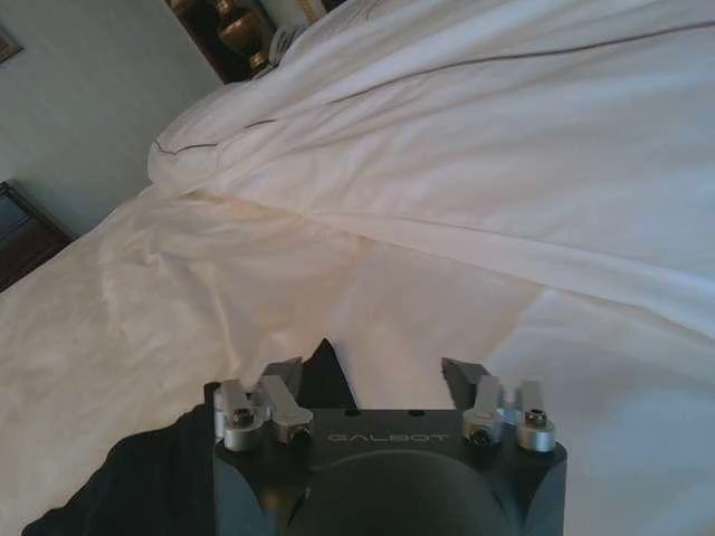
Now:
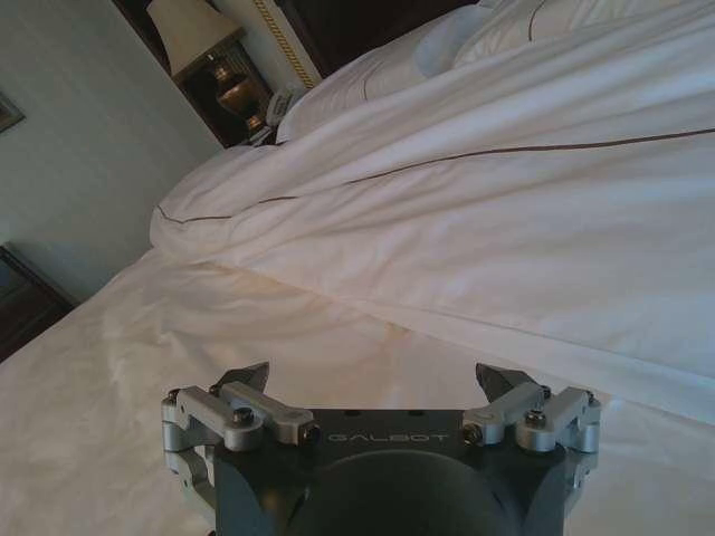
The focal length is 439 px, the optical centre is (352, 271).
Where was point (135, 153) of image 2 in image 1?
[137, 92]
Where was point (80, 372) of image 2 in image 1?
[75, 293]
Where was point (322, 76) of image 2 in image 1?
[327, 8]
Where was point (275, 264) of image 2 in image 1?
[257, 186]
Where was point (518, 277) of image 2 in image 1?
[472, 179]
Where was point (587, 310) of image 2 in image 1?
[530, 206]
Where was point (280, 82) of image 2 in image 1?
[285, 16]
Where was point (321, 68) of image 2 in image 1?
[326, 1]
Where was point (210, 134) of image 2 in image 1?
[213, 74]
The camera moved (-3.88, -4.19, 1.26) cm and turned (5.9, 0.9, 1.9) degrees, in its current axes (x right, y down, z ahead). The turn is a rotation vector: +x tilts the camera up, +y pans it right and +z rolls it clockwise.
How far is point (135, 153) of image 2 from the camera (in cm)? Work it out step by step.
In image 1: (137, 92)
Lens distortion: small
Corrected for the turn = (137, 92) rotated by (-5.9, -0.9, -1.9) degrees = (131, 149)
Disparity in x = 131 - 135 = -4 px, too small to triangulate
Depth by eye: about 296.5 cm
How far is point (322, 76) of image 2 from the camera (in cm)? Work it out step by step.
In image 1: (327, 8)
Lens distortion: small
Corrected for the turn = (327, 8) rotated by (-5.9, -0.9, -1.9) degrees = (314, 67)
Disparity in y = 67 - 76 = -9 px, too small to triangulate
Depth by eye: about 186.5 cm
